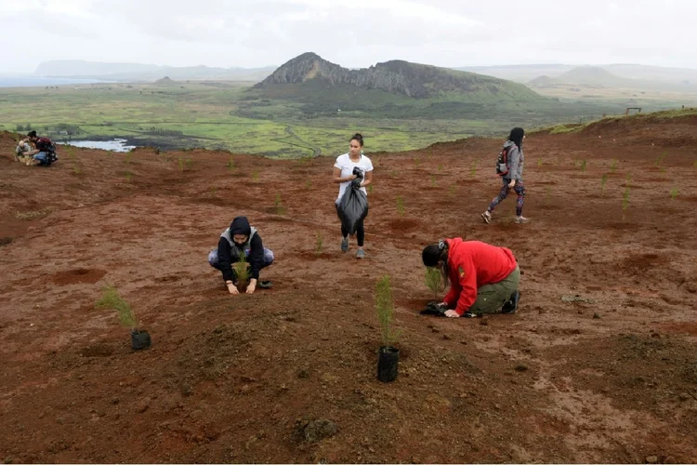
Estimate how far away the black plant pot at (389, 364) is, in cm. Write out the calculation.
Opposite edges: (388, 345), (387, 382)
Physical size ~ 27.1 cm
Size in the image = sqrt((388 - 387)**2 + (382 - 345)**2) = 37 px
Focal length ~ 450 px
Depth = focal length * physical size / size in the image = 450 * 27.1 / 37 = 329.6 cm
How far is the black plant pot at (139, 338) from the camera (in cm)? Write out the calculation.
Opposite edges: (140, 329), (140, 350)
Physical size ~ 20.9 cm
Size in the image = 350 - 329 = 21 px
Depth = focal length * physical size / size in the image = 450 * 20.9 / 21 = 447.9 cm
